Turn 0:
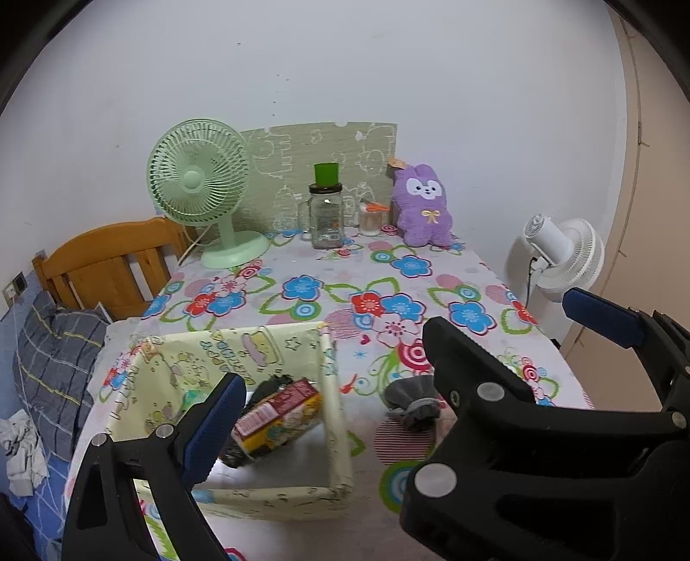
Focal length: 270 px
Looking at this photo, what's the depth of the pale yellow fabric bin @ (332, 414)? I'd say 16.5 centimeters.
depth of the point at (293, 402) 18.6 centimeters from the camera.
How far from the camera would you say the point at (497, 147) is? About 58.7 centimeters from the camera.
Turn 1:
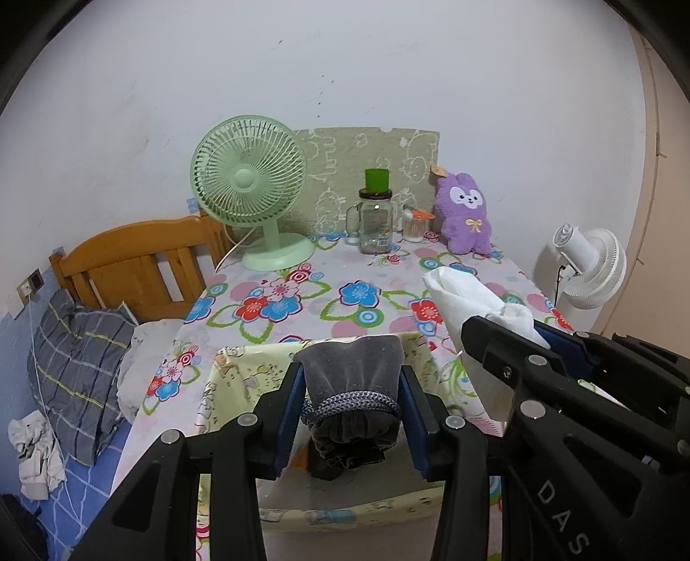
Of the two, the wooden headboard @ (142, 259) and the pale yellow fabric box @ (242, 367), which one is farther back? I think the wooden headboard.
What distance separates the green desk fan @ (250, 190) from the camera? Its depth is about 40.6 centimeters.
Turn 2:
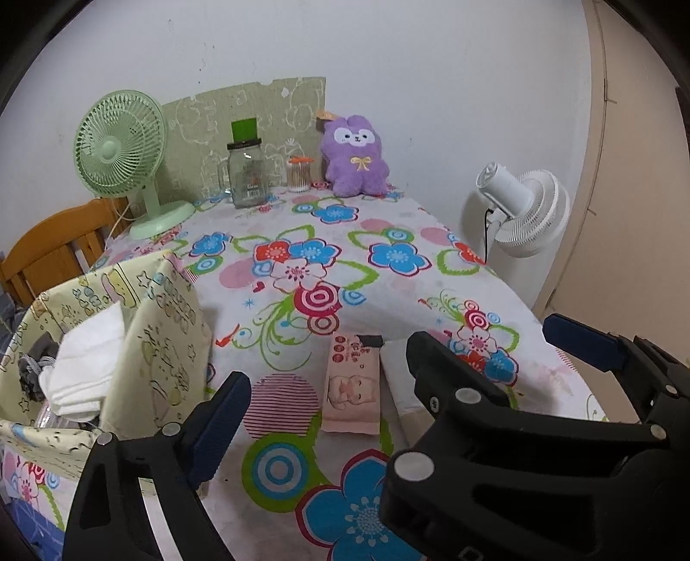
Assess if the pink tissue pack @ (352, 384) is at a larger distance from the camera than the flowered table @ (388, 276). no
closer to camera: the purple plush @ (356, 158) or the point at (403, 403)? Should be the point at (403, 403).
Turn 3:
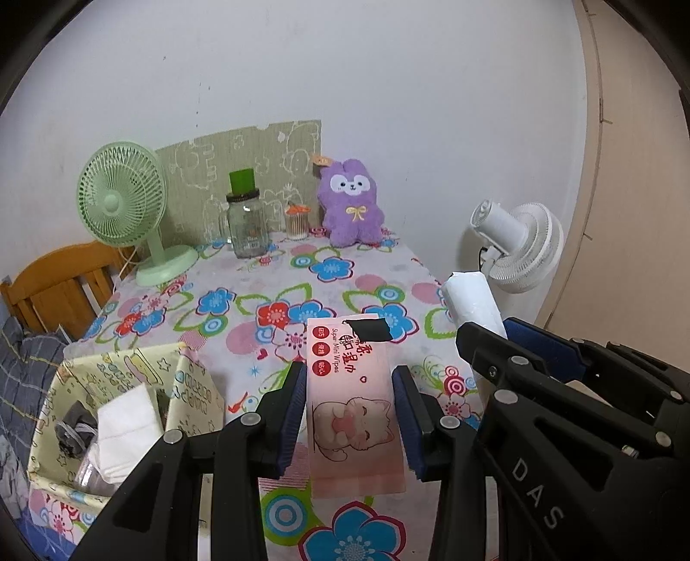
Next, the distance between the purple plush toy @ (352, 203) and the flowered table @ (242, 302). roughly 31.1 centimeters
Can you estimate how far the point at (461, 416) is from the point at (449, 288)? Roughly 17.4 centimeters.
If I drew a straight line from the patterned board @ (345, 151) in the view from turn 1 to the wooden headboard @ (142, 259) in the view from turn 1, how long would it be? They're about 69.9 centimeters apart.
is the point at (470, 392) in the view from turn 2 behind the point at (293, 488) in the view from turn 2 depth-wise no
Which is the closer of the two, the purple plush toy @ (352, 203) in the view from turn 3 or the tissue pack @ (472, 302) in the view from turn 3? The tissue pack is closer.
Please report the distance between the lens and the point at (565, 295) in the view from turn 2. Maybe 94.1 centimeters.
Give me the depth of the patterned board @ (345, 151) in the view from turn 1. Depth: 58.2 centimeters.
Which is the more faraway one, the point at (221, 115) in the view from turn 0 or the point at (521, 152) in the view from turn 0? Probably the point at (521, 152) in the view from turn 0.
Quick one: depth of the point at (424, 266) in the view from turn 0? It's 51.9 centimeters away.
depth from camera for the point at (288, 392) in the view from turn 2 The depth is 19.1 centimeters.
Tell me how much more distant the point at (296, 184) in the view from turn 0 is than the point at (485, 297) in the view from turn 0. About 19.8 centimeters.
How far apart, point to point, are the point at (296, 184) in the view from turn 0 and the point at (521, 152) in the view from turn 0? About 69.0 centimeters apart.
